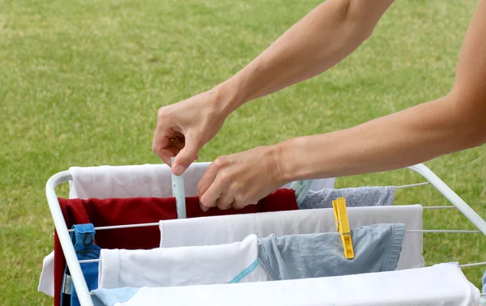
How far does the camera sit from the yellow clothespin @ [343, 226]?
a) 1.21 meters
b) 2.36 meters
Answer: a
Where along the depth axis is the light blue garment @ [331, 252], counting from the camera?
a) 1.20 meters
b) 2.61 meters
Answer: a
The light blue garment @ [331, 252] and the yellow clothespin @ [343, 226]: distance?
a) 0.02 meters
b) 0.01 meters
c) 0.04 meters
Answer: c
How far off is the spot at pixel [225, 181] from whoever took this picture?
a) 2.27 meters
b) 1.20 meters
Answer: b
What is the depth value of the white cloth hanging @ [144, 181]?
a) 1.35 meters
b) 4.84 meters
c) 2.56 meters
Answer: a
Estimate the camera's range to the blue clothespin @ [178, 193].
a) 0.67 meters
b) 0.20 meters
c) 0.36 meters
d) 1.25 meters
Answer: d
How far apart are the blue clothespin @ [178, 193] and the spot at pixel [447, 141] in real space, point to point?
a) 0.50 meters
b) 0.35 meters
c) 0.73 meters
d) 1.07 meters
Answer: b
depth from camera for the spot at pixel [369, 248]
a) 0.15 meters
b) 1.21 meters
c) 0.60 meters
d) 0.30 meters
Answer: b
